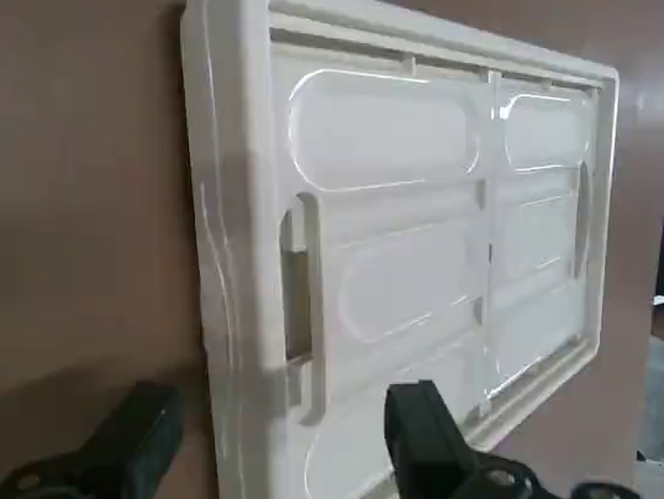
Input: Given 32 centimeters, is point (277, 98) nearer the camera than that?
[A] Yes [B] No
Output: A
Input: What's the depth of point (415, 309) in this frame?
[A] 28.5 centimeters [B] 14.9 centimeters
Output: A
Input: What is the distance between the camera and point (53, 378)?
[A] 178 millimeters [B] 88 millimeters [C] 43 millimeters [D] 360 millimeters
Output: A
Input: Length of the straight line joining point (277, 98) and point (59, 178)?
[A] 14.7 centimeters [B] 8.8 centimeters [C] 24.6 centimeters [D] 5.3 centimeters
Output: B
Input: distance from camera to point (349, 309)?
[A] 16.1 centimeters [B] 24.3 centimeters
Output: B
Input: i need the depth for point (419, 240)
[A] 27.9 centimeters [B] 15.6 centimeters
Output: A
